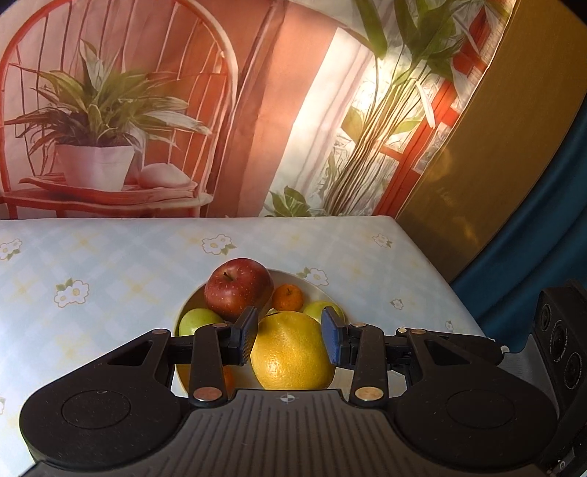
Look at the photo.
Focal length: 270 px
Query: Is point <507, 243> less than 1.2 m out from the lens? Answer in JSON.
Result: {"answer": true}
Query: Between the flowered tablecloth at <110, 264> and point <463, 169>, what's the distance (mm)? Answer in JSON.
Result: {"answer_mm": 761}
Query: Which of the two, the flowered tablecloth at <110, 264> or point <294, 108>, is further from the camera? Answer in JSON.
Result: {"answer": "point <294, 108>"}
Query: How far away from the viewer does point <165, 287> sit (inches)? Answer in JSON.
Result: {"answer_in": 11.2}
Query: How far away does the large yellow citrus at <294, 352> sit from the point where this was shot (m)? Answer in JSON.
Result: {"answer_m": 0.138}
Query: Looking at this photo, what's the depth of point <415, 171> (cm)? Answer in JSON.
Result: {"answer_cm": 61.2}
